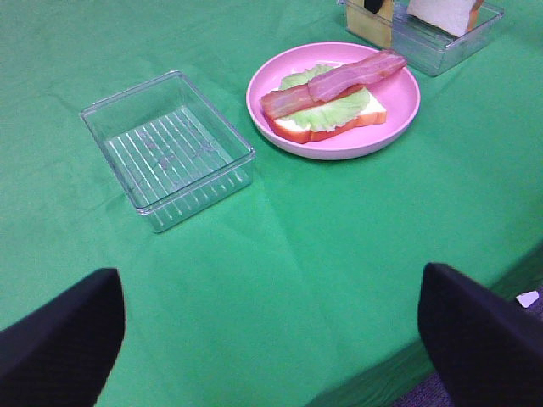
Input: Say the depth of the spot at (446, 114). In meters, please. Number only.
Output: 0.524
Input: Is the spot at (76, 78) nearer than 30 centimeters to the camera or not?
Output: No
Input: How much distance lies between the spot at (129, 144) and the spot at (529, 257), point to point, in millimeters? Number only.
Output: 458
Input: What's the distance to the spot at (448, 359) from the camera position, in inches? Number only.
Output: 4.1
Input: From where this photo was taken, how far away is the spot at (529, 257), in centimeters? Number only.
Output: 40.4
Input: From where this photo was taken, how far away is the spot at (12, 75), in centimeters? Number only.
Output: 65.0
